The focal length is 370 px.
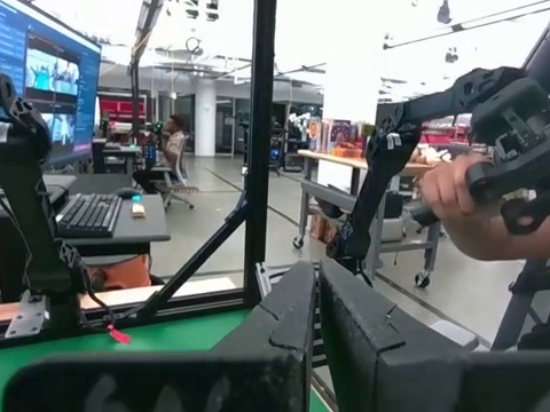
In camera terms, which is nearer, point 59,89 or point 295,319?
point 295,319

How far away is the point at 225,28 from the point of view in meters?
5.072

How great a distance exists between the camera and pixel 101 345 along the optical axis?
658 millimetres

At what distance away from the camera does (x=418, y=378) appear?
0.147ft

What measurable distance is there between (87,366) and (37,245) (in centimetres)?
63.2

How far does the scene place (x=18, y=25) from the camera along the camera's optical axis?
86.5 cm

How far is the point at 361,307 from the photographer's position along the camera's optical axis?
0.241 feet

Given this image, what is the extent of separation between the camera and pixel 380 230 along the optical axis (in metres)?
3.143

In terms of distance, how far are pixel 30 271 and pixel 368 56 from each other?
3.903 meters

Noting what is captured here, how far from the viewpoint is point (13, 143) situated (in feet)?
1.438

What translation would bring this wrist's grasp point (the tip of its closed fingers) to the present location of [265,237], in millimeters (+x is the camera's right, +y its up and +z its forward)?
(-33, -48, 696)

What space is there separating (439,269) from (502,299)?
26.52 inches

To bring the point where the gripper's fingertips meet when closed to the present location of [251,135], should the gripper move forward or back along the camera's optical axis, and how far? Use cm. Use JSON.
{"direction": "forward", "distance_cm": 63.3}

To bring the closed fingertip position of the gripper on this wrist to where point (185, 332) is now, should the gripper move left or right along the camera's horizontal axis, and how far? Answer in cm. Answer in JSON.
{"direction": "left", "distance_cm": 18.5}

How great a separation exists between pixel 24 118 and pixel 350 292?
1.595ft

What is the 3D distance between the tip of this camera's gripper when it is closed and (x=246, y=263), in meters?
0.722

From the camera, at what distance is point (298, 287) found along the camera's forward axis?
0.273ft

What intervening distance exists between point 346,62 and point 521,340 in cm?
370.2

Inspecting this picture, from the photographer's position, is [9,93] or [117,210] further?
[117,210]

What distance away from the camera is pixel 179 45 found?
5.039 m

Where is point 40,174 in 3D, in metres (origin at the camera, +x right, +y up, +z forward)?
(-0.303, 0.041, 0.484)

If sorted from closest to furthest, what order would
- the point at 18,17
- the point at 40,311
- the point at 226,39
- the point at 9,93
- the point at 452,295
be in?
the point at 9,93, the point at 40,311, the point at 18,17, the point at 452,295, the point at 226,39

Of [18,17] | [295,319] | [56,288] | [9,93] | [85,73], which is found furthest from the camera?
[85,73]

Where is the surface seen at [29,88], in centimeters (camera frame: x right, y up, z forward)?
(-62.9, 30.1, 95.8)

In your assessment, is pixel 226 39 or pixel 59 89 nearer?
pixel 59 89

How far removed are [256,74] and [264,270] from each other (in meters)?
0.404

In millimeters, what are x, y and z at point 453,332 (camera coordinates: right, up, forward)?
(434, -308, 884)
